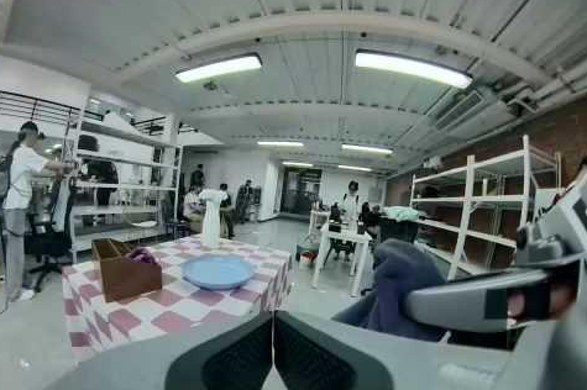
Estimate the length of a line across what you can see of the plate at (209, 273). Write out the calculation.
Actual size ≈ 24.4 cm
Edge pixels: (183, 272), (253, 272)
Size in the image = 253 - 183 = 70 px
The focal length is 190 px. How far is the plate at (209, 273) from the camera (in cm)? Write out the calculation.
Distance = focal length * actual size / size in the image = 190 * 24.4 / 70 = 66.2 cm
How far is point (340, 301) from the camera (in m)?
2.041
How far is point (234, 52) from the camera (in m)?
1.860
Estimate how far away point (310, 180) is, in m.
5.817
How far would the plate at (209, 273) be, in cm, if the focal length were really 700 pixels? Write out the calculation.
Distance = focal length * actual size / size in the image = 700 * 24.4 / 70 = 244.0 cm
